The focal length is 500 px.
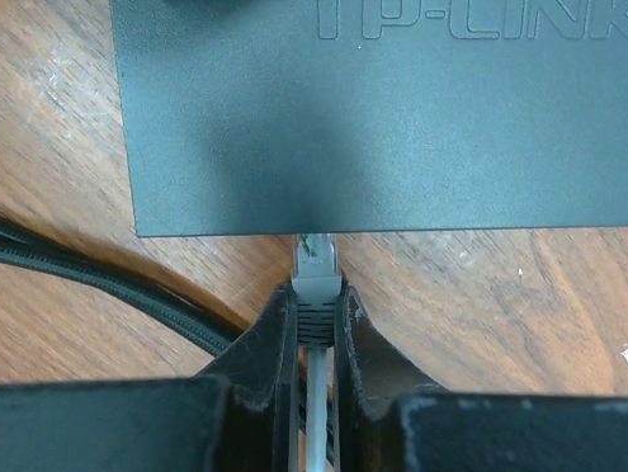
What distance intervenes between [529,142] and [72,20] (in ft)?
0.383

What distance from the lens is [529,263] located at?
0.152 metres

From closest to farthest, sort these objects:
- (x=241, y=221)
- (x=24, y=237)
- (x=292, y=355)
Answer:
(x=292, y=355), (x=241, y=221), (x=24, y=237)

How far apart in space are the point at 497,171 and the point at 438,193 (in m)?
0.015

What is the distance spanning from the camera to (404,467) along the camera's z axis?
0.032 meters

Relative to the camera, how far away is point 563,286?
154mm

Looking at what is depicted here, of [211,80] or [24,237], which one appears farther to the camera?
[24,237]

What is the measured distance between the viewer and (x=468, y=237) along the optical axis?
14.8cm

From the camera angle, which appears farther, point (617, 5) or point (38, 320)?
point (38, 320)

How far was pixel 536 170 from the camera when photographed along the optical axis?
0.378 feet

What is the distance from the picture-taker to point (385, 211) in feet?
0.387

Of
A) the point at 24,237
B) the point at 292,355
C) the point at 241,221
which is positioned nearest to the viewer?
the point at 292,355

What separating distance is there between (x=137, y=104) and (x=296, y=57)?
36 mm

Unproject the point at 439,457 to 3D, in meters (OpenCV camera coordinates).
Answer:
(0.008, 0.014, 0.031)

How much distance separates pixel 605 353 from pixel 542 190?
0.080 m

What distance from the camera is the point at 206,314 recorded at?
153 mm

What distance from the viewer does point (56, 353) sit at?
15.5cm

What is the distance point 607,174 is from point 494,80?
3.7 cm

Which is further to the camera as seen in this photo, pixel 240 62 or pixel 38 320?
pixel 38 320

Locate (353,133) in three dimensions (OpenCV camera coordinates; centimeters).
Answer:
(0.9, -2.3, 11.1)

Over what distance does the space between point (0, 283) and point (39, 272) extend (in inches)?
0.51

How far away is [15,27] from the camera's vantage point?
4.98 inches

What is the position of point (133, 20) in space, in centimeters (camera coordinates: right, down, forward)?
(-3.8, -4.5, 10.4)
